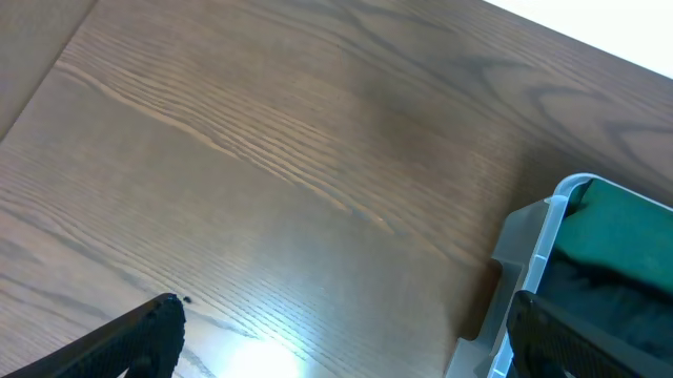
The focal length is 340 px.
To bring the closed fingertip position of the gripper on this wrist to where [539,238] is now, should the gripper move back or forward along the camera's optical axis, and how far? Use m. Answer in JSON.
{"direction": "forward", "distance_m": 0.199}

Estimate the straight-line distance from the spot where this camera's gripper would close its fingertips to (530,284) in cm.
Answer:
25.5

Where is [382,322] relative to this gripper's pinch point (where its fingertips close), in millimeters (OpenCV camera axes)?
(54, 127, 316)

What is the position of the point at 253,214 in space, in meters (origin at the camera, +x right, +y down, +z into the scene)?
(-0.108, 0.032, 0.435)

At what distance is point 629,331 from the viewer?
27.1cm

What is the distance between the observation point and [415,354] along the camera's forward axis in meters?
0.41

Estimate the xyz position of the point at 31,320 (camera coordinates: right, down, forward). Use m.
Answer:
(-0.379, 0.162, 0.417)

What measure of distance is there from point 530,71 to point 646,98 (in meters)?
0.16

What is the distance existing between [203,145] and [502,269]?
41.4 centimetres

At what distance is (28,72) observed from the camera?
18.64 inches

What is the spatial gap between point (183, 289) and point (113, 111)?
0.26 metres

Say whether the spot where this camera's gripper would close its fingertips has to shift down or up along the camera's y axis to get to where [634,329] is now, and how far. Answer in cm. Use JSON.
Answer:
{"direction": "down", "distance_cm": 7.8}

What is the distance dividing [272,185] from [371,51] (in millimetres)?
228

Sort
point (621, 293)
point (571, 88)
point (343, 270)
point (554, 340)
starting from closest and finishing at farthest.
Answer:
point (554, 340) < point (621, 293) < point (343, 270) < point (571, 88)

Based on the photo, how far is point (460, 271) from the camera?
420mm

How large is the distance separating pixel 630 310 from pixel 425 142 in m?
0.27

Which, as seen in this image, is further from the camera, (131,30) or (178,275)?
(131,30)

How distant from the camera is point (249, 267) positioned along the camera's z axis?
0.42m

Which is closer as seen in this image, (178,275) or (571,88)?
(178,275)

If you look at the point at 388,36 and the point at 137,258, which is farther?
the point at 388,36

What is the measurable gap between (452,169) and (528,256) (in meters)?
0.17

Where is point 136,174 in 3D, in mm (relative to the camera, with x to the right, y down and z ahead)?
(-267, -20, 447)

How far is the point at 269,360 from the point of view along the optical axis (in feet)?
1.33

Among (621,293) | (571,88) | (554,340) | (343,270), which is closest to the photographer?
(554,340)

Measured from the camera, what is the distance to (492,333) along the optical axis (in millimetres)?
380

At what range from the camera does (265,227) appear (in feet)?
1.42

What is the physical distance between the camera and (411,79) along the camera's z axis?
0.46m
